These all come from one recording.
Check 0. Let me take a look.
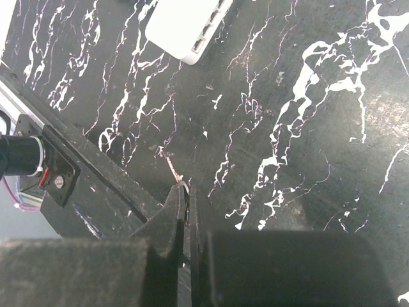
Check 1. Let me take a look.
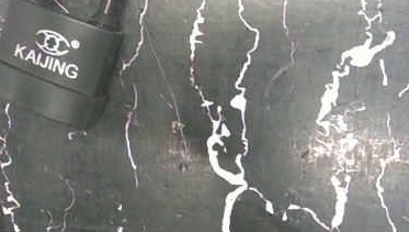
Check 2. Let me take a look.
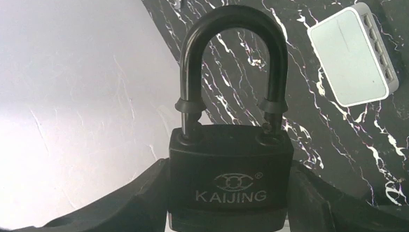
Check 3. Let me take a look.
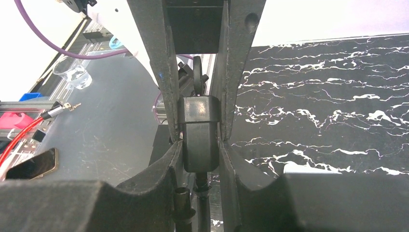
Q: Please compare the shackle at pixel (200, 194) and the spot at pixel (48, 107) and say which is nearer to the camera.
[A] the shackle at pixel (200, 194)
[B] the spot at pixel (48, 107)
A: A
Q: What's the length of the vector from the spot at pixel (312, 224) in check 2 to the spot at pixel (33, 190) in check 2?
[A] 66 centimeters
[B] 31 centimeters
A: A
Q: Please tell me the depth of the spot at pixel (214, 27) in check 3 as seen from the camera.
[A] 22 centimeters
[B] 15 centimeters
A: B
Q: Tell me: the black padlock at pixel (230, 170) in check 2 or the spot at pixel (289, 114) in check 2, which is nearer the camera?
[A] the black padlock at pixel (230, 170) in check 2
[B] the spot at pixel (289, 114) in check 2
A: A
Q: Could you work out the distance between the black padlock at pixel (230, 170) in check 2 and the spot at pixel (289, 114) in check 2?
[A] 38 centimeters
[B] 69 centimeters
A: A
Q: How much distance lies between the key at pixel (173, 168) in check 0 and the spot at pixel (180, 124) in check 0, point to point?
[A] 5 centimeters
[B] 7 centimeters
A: A
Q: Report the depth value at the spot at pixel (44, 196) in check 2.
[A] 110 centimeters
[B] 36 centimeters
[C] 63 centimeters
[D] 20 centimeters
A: C
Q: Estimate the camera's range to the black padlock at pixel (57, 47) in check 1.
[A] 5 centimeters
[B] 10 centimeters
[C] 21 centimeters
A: C
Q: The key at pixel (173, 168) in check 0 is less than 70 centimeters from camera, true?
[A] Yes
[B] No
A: A
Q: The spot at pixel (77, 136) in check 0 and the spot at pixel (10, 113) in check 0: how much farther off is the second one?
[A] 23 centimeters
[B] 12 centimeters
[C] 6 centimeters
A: B
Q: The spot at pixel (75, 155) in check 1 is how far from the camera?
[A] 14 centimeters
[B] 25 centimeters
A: B
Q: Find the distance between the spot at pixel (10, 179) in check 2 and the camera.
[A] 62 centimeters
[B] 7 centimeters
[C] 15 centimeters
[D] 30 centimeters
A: A
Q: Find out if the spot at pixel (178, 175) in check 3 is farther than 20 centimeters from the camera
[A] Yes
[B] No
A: B
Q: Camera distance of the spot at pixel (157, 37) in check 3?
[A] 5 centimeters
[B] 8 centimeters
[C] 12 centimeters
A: C
